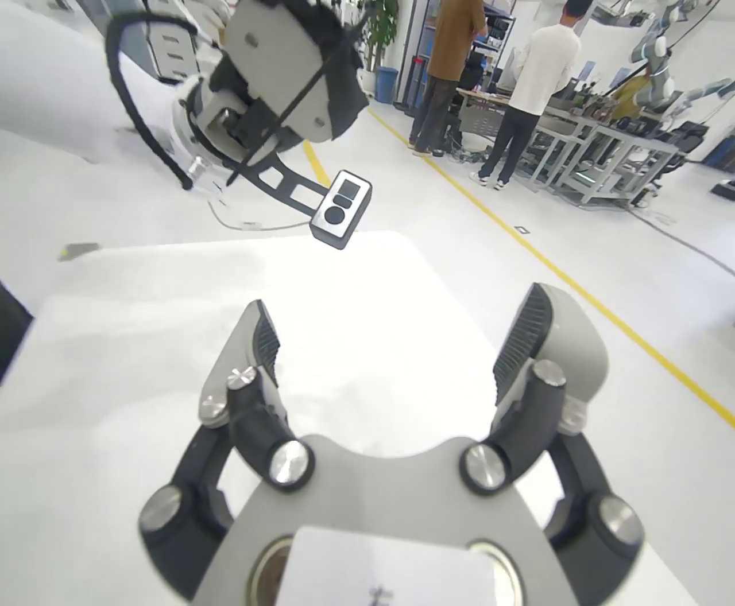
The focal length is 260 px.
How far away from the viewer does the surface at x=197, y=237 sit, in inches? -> From where the picture was taken, the surface at x=197, y=237 is about 55.8 inches away.
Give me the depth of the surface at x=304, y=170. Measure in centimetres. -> Measured from the camera, the surface at x=304, y=170 is 225.2 centimetres away.
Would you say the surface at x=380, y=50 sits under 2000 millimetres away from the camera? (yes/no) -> No.
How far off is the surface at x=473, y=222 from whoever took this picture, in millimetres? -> Looking through the camera, the surface at x=473, y=222 is about 2290 millimetres away.
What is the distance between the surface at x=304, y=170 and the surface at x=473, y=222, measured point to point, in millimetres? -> Taking depth into account, the surface at x=304, y=170 and the surface at x=473, y=222 are 1573 millimetres apart.
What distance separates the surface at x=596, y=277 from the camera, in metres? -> The distance between the lens and the surface at x=596, y=277 is 2.074 metres.
